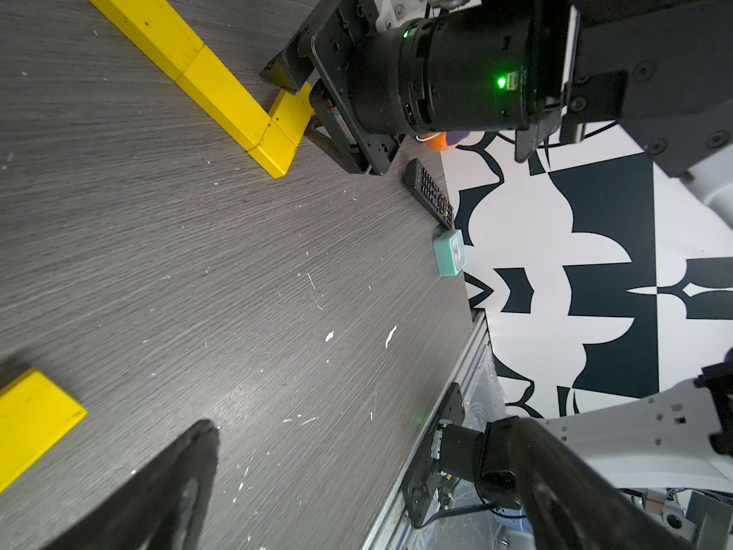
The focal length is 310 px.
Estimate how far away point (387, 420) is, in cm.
37.9
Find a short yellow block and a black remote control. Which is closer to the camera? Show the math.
Short yellow block: pixel (209, 81), depth ≈ 21.0 cm
Black remote control: pixel (416, 178), depth ≈ 43.7 cm
Compare the depths: 21.0 < 43.7
Closer: short yellow block
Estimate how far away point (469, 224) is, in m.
0.64
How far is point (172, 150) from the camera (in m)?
0.20
